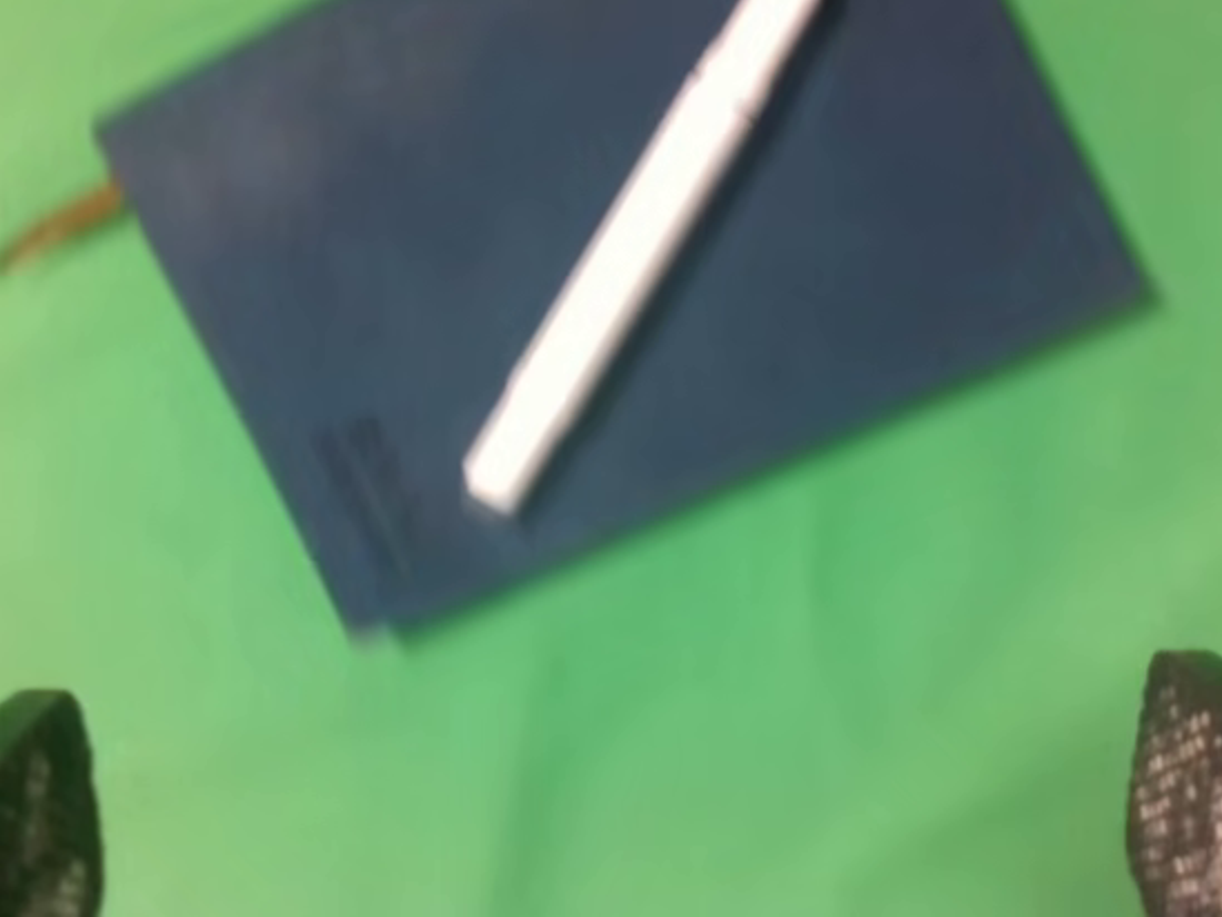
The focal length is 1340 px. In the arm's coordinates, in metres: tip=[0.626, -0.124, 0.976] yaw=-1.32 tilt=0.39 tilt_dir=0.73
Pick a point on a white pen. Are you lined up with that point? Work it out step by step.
White pen: at (644, 241)
Spot straight below the gripper: (741, 475)
Error right in the picture ≈ -0.022 m
Error up in the picture ≈ 0.057 m
Picture right, in the arm's axes = (cos(yaw), sin(yaw)) = (cos(-1.32), sin(-1.32)) = (0.248, -0.969)
Picture up, in the arm's axes = (-sin(yaw), cos(yaw)) = (0.969, 0.248)
Move = error right × picture right + error up × picture up = -0.022 × (0.248, -0.969) + 0.057 × (0.969, 0.248) = (0.050, 0.035) m
Target = tip + move = (0.626, -0.124) + (0.050, 0.035) = (0.676, -0.089) m
Distance to move = √(0.050² + 0.035²) = 0.061 m
Lined up (within 0.02 m)? 0.061 ≥ 0.02, so no
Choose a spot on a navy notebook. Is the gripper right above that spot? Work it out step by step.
Navy notebook: at (366, 228)
Spot straight below the gripper: (741, 475)
Error right in the picture ≈ -0.095 m
Error up in the picture ≈ 0.063 m
Picture right, in the arm's axes = (cos(yaw), sin(yaw)) = (cos(-1.32), sin(-1.32)) = (0.248, -0.969)
Picture up, in the arm's axes = (-sin(yaw), cos(yaw)) = (0.969, 0.248)
Move = error right × picture right + error up × picture up = -0.095 × (0.248, -0.969) + 0.063 × (0.969, 0.248) = (0.037, 0.108) m
Target = tip + move = (0.626, -0.124) + (0.037, 0.108) = (0.663, -0.016) m
Distance to move = √(0.037² + 0.108²) = 0.114 m
Lined up (within 0.02 m)? 0.114 ≥ 0.02, so no
